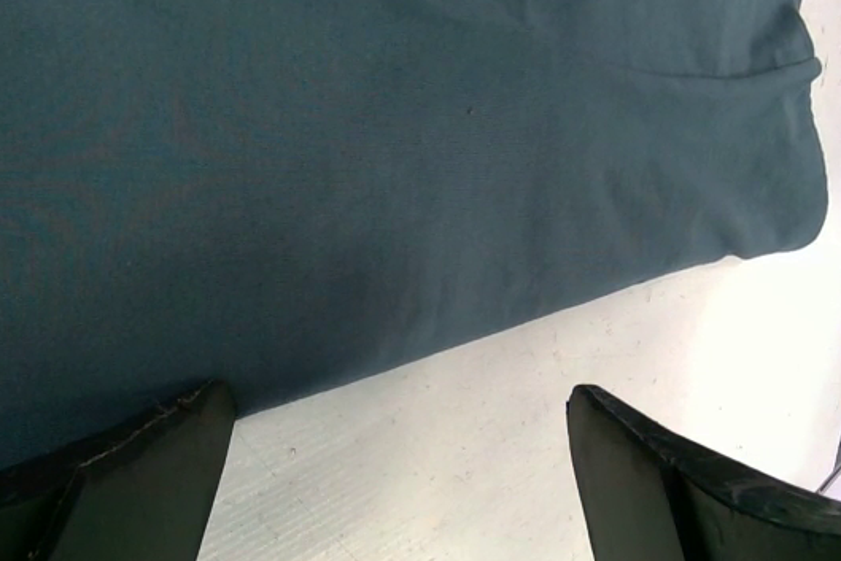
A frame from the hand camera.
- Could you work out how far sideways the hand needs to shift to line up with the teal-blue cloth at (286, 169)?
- Maybe 0.025 m left.
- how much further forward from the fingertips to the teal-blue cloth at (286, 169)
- About 0.039 m, forward only.
